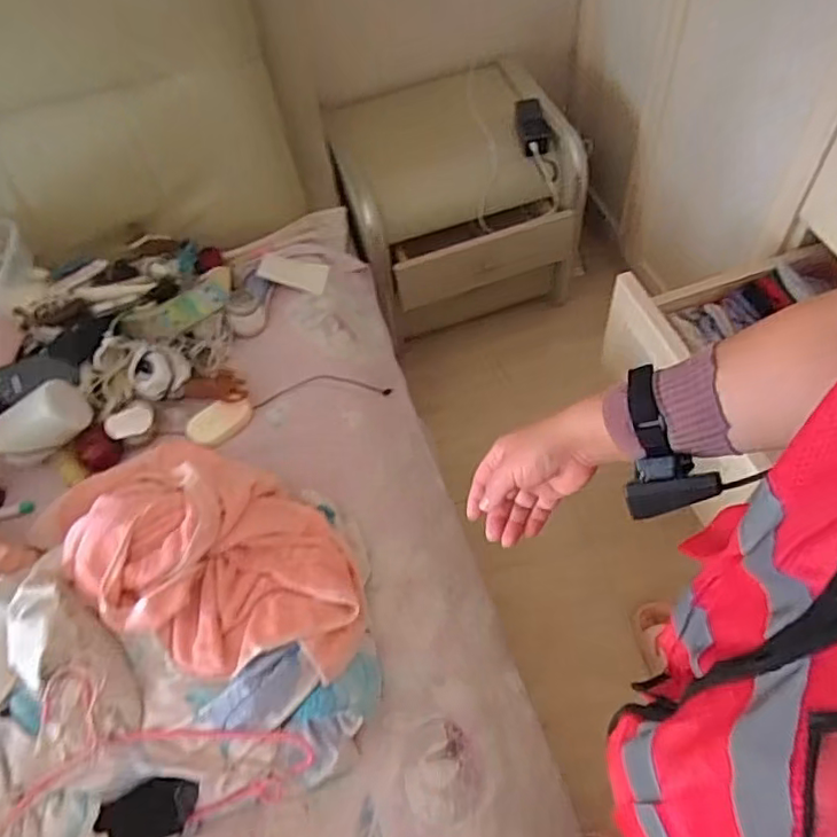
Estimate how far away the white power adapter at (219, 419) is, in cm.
107.5
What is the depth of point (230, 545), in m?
0.756
